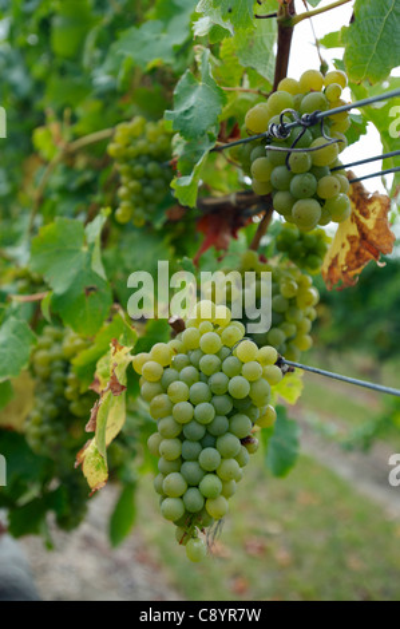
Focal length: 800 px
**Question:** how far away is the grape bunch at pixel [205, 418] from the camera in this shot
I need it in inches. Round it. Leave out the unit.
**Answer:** 18

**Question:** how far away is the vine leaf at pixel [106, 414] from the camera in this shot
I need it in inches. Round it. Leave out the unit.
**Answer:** 20

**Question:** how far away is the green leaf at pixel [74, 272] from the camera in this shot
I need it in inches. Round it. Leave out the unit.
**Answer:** 25

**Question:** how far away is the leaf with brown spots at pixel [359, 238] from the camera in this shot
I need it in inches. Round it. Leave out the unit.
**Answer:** 22

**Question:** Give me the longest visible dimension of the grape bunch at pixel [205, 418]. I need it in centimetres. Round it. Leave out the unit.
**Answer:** 15

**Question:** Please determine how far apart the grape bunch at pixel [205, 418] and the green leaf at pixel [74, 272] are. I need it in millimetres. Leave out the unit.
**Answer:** 229

